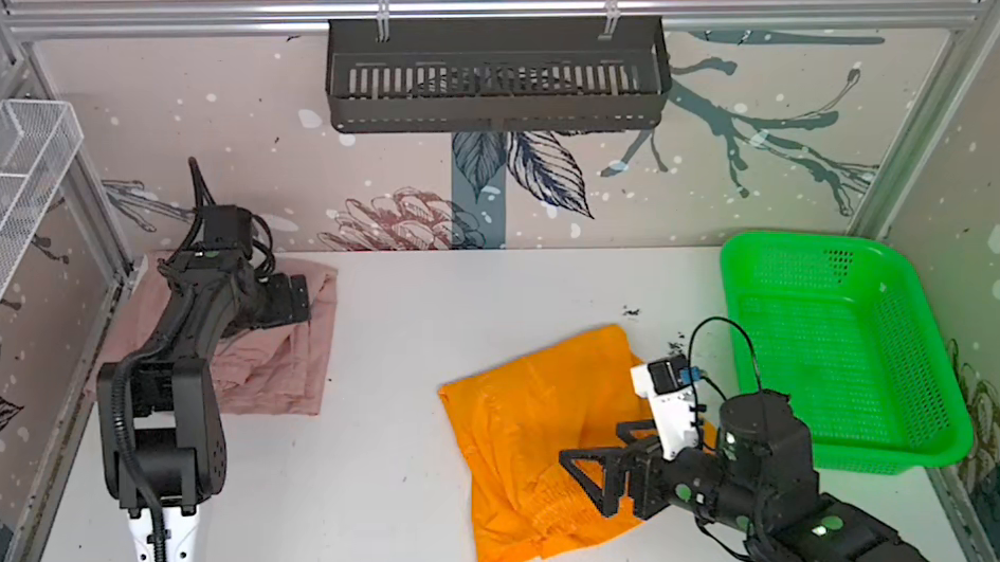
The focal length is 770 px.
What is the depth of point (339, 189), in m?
1.18
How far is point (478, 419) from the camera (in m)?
0.99
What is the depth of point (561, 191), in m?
1.20
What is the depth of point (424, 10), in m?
0.96
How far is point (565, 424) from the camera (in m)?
0.97
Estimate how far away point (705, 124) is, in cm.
109.6
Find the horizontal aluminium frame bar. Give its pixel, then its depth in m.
(29, 15), 0.929 m
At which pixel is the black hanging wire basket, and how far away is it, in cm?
(407, 80), 107.6 cm
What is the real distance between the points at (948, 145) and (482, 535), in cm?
81.1
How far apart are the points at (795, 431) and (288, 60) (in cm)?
76.2
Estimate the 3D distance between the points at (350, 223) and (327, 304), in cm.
14.9
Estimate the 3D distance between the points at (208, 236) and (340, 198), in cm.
31.9
